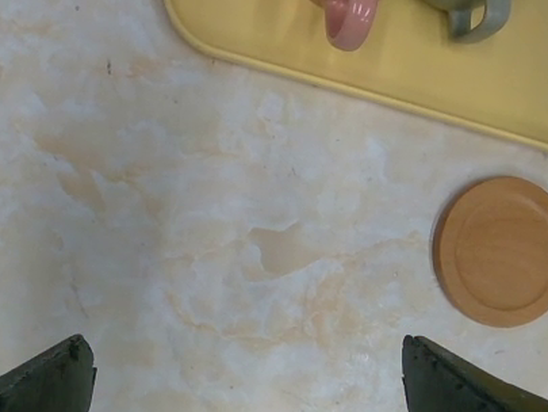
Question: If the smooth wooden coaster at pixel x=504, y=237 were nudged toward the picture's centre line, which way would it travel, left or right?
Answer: left

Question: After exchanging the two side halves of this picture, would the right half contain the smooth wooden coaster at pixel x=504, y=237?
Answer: no

